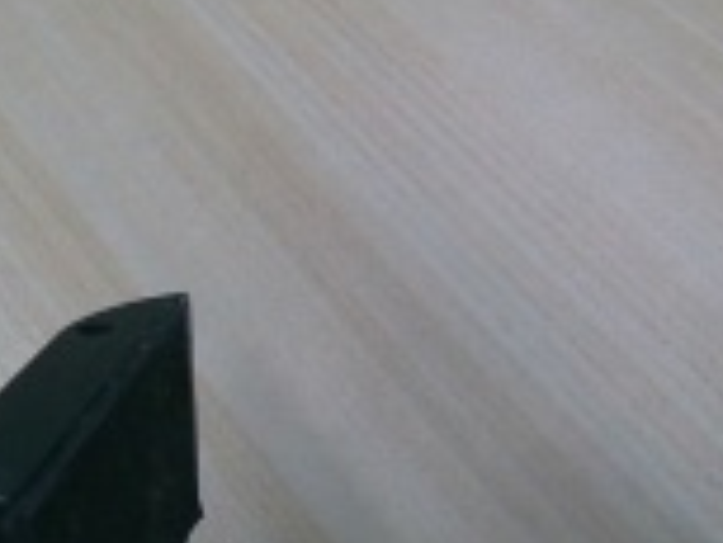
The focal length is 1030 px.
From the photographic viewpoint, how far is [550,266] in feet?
0.452

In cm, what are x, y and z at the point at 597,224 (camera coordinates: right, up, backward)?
(3.3, 0.7, -14.1)

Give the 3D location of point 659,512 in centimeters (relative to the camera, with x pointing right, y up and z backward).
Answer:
(3.5, -2.9, -11.9)

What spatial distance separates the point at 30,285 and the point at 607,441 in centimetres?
7.8

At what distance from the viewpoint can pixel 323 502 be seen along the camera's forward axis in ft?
0.402

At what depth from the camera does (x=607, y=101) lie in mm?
152

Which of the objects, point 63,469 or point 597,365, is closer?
point 63,469

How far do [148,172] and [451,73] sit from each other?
0.156 ft

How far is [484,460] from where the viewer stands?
0.407 feet

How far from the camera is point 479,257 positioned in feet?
0.457

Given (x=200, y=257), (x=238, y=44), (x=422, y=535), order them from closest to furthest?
(x=422, y=535), (x=200, y=257), (x=238, y=44)

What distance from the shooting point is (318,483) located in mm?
124

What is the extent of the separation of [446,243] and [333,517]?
0.041 meters

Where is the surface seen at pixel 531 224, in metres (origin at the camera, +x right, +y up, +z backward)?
(0.024, 0.007, -0.142)

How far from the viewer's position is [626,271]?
137 millimetres

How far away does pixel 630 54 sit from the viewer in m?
0.157

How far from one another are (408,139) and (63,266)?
2.02 inches

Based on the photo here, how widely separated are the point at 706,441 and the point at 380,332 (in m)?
0.043

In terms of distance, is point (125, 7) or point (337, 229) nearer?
point (337, 229)

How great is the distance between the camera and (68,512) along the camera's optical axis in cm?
7.0

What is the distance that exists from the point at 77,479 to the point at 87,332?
0.021 metres

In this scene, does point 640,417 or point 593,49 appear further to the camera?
point 593,49

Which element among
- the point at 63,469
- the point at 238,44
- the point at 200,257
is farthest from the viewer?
the point at 238,44
